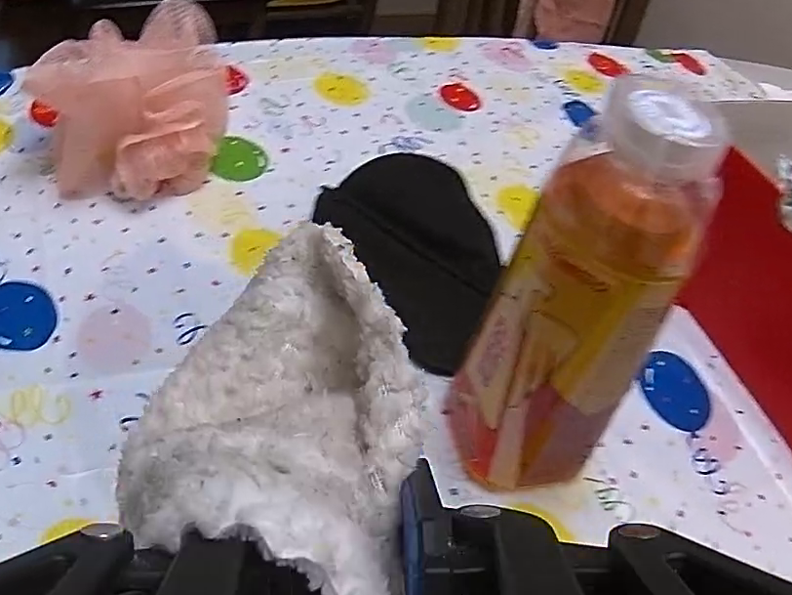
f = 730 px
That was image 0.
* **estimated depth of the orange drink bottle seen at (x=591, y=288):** 237 mm
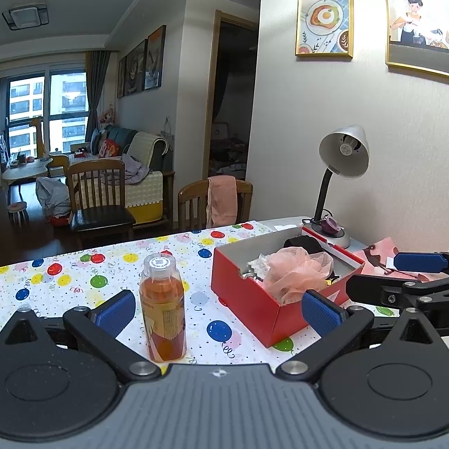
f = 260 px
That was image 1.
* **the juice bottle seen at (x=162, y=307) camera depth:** 331 mm
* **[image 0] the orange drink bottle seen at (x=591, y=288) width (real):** 60 mm
